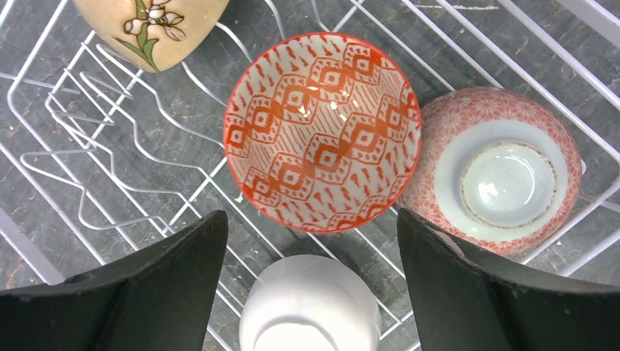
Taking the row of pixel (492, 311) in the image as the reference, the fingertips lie above it.
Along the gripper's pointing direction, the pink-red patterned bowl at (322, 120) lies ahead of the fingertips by 96 mm.
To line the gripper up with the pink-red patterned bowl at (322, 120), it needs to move 8 mm to the right.
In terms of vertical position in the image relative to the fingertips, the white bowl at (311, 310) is further down.
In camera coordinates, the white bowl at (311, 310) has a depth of 206 mm.
